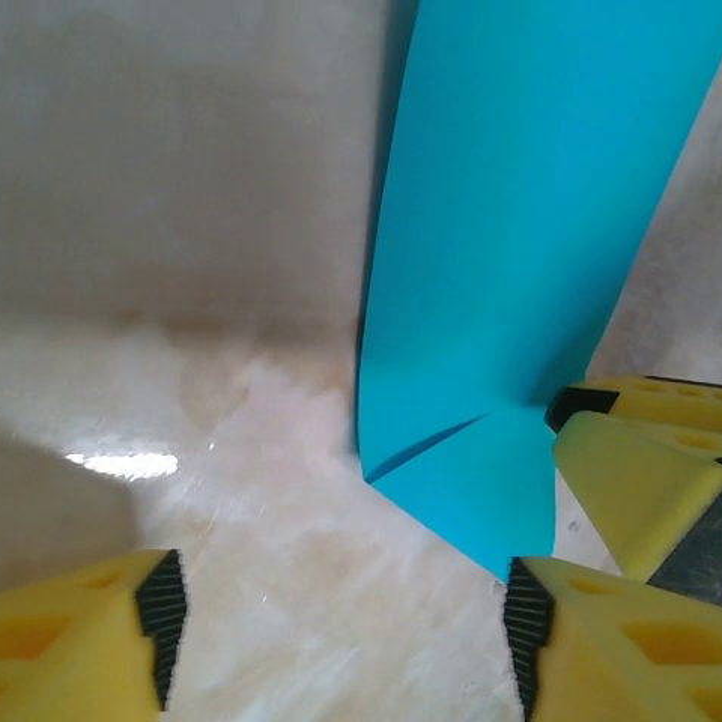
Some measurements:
[INFO] finger-to-teal sheet at pixel x=546, y=112 gap: 101 millimetres
